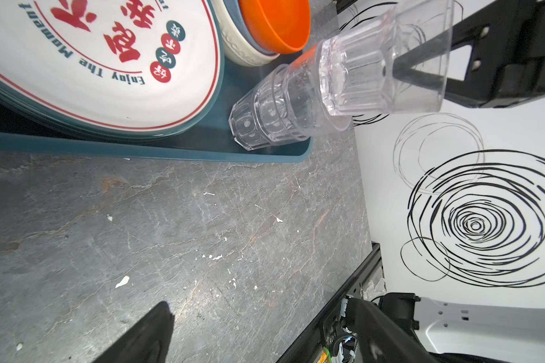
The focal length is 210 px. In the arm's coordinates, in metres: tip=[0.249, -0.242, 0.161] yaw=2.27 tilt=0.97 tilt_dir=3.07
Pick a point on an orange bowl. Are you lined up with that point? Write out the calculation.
Orange bowl: at (286, 29)
Where the gripper would land, going straight down: (145, 268)
Offset right in the picture ≈ 0.118 m
Offset up in the picture ≈ 0.273 m
Picture right, in the arm's axes = (cos(yaw), sin(yaw)) = (cos(2.27), sin(2.27)) = (-0.644, 0.765)
Picture up, in the arm's axes = (-sin(yaw), cos(yaw)) = (-0.765, -0.644)
Move = offset right × picture right + offset up × picture up = 0.118 × (-0.644, 0.765) + 0.273 × (-0.765, -0.644) = (-0.285, -0.086) m
Target = tip + move = (0.249, -0.242) + (-0.285, -0.086) = (-0.036, -0.328) m
Distance to move = √((-0.285)² + (-0.086)²) = 0.298 m
Lined up (within 0.02 m)? 0.298 ≥ 0.02, so no
